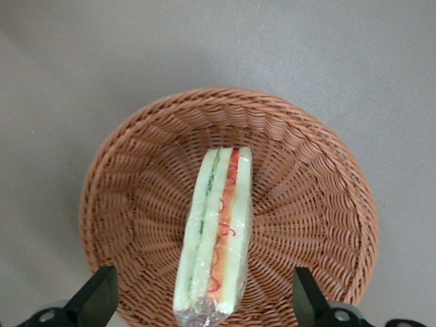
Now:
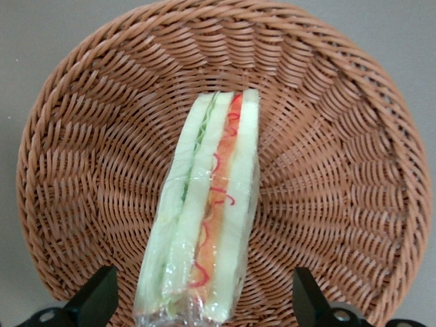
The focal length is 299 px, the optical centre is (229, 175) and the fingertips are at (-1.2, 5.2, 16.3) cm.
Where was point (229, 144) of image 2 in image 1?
[230, 191]
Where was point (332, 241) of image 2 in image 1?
[314, 252]
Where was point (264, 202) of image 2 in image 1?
[259, 225]
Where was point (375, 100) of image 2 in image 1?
[331, 156]
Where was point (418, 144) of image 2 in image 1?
[365, 185]
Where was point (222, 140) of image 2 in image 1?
[225, 188]
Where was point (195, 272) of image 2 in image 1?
[211, 282]
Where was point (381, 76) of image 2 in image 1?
[336, 141]
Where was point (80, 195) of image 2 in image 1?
[122, 223]
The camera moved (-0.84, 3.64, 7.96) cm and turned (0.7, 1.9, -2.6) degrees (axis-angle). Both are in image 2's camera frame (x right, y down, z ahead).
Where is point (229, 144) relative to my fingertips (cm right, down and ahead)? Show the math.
Same point in image 1: (230, 191)
Lens distortion: small
Corrected for the turn = (230, 191) rotated by (-0.7, -1.9, 2.6) degrees = (219, 194)
Parallax in y = 194 - 144 = 50 px
Pixels from centre = 194 - 175 = 19 px
Depth = (focal length · move down - pixels from centre · move ahead) / parallax = (299 · 3.64 - 19 · 7.96) / 50 = (1088.36 - 151.24) / 50 = 937.12 / 50 = 18.7 cm
Right of the camera = (x - centre x) · depth / focal length = (229 - 229) · 18.7 / 299 = 0.0 cm
Down from the camera = (y - centre y) · depth / focal length = (144 - 175) · 18.7 / 299 = -1.9 cm
Offset = (right, down, depth) - fingertips = (0.0, -1.9, 18.7) - (-1.2, 5.2, 16.3) = (1.2, -7.1, 2.4) cm
Between the fingers? no
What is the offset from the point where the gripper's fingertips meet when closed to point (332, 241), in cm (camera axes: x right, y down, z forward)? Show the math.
Same point in image 1: (314, 252)
Lens distortion: small
Corrected for the turn = (314, 252) rotated by (-0.7, -1.9, 2.6) degrees = (300, 259)
Parallax in x = 300 - 332 = -32 px
Pixels from centre = 300 - 229 = 71 px
Depth = (focal length · move right - pixels from centre · move ahead) / parallax = (299 · (-0.84) - 71 · 7.96) / (-32) = (-251.16 - 565.16) / (-32) = -816.32 / (-32) = 25.5 cm
Right of the camera = (x - centre x) · depth / focal length = (332 - 229) · 25.5 / 299 = 8.8 cm
Down from the camera = (y - centre y) · depth / focal length = (241 - 175) · 25.5 / 299 = 5.6 cm
Offset = (right, down, depth) - fingertips = (8.8, 5.6, 25.5) - (-1.2, 5.2, 16.3) = (10.0, 0.4, 9.2) cm
Between the fingers? no
